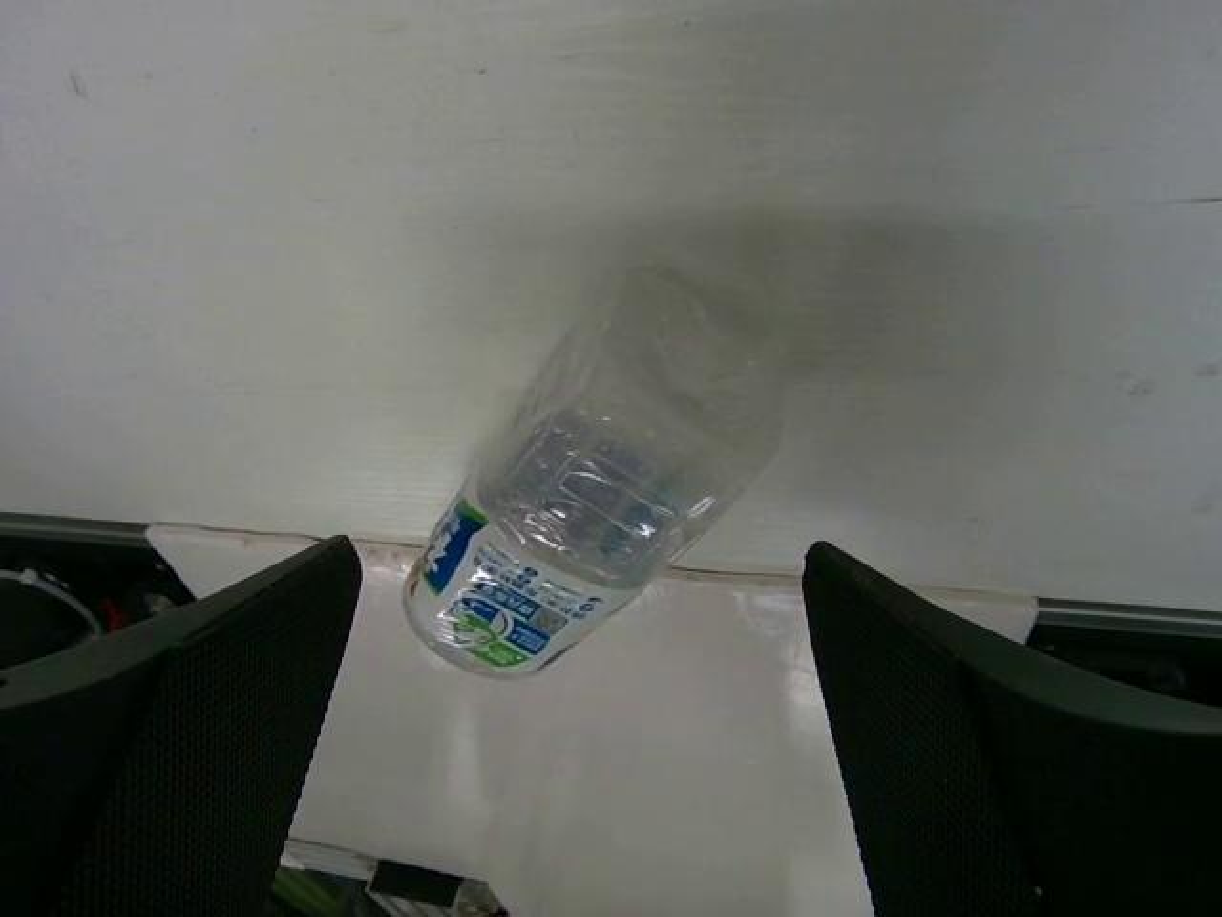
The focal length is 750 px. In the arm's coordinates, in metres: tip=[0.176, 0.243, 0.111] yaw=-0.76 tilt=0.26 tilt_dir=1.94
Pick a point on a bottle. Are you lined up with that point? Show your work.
Bottle: at (646, 421)
Going straight down, the gripper lands at: (641, 378)
Offset right in the picture ≈ 0.003 m
Offset up in the picture ≈ -0.007 m
Picture right, in the arm's axes = (cos(yaw), sin(yaw)) = (cos(-0.76), sin(-0.76)) = (0.725, -0.689)
Picture up, in the arm's axes = (-sin(yaw), cos(yaw)) = (0.689, 0.725)
Move = offset right * picture right + offset up * picture up = 0.003 * (0.725, -0.689) + (-0.007) * (0.689, 0.725) = (-0.003, -0.007) m
New position = tip + move = (0.176, 0.243) + (-0.003, -0.007) = (0.173, 0.236) m
Distance to move = sqrt((-0.003)^2 + (-0.007)^2) = 0.008 m
Lined up (within 0.02 m)? 0.008 < 0.02, so yes
